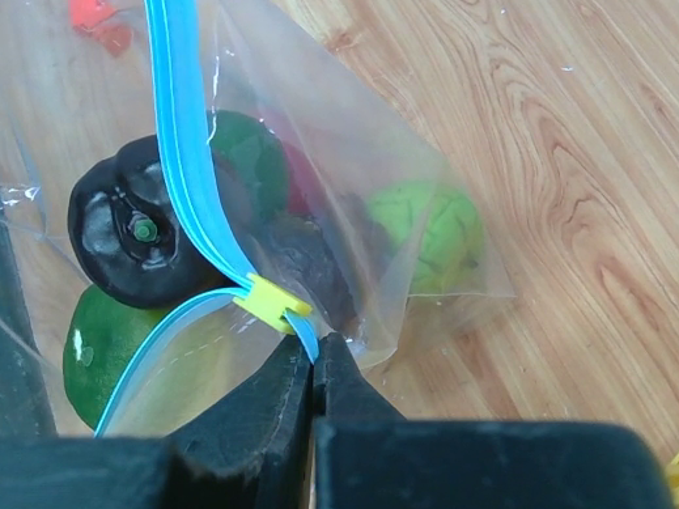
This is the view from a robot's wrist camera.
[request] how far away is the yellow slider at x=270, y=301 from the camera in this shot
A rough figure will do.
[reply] It's about 13 cm away.
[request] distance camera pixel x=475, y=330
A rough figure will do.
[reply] It's about 33 cm away.
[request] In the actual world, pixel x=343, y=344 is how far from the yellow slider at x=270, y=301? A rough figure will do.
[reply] 2 cm or so.
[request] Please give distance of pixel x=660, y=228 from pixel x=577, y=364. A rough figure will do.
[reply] My estimate is 10 cm.
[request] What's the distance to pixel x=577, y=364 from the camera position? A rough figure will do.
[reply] About 32 cm.
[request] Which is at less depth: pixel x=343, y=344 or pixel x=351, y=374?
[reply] Pixel x=351, y=374 is in front.
